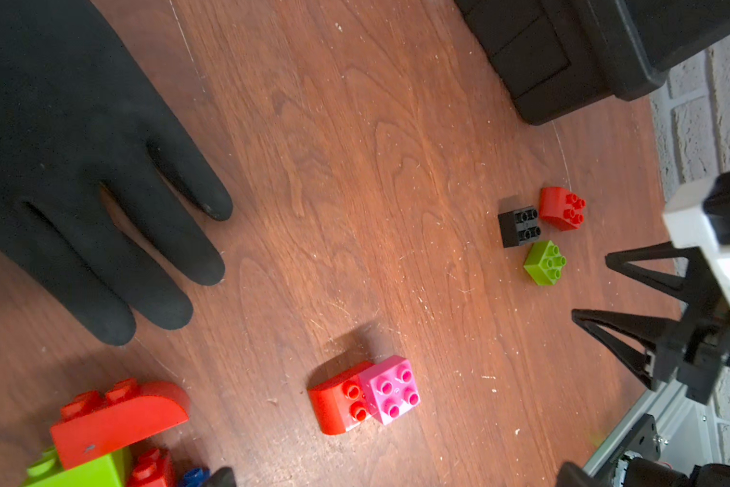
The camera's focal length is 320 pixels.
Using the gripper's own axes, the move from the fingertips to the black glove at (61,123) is 152 mm to the left, 85 mm up and 99 mm forward.
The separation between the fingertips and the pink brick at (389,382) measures 119 mm.
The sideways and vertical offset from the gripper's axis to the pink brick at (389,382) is 7 mm to the left and 60 mm down.
